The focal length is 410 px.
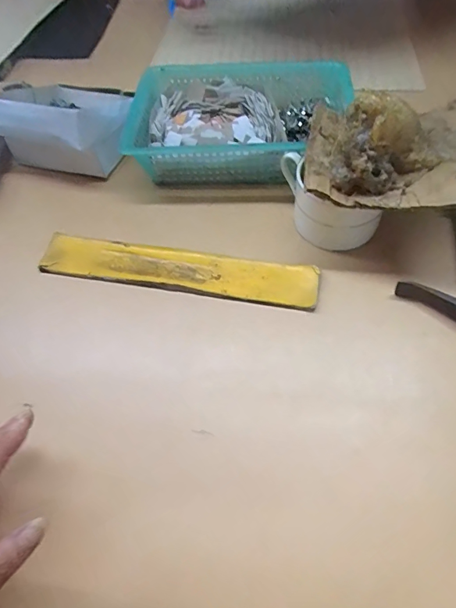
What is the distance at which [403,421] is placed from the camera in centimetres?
30.9

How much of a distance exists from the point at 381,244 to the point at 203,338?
0.650 feet

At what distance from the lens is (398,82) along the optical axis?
1.817ft

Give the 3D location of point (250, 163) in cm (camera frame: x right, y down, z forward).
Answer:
(2.3, -14.6, 42.8)

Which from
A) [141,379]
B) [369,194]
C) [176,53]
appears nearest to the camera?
[369,194]

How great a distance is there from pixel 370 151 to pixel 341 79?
20.4 centimetres

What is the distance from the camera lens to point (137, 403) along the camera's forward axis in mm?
360

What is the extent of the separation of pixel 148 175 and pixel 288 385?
11.08 inches

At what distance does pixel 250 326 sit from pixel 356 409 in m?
0.110

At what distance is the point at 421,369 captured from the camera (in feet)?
1.088

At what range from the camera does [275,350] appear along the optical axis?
1.153 feet

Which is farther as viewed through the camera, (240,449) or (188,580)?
(240,449)

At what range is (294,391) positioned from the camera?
0.330 metres

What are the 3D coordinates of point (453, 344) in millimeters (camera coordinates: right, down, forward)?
(187, 34, 344)

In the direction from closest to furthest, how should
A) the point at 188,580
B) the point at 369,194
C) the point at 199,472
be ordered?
the point at 188,580 < the point at 199,472 < the point at 369,194

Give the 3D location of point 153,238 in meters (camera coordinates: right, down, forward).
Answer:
(-0.091, -0.081, 0.507)

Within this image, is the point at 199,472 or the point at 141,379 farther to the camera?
the point at 141,379

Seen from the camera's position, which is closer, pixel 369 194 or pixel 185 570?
pixel 185 570

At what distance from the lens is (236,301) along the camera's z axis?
14.93 inches

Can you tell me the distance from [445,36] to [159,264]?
0.575 metres

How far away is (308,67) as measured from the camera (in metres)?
0.478

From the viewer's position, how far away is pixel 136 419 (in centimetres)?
34.4

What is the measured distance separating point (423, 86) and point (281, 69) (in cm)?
20.7
